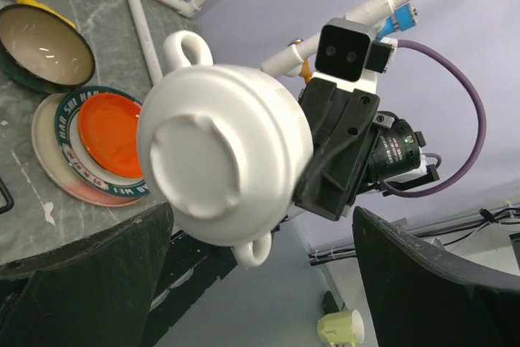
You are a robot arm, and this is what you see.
The white mug lies roughly 4 centimetres from the fingertips.
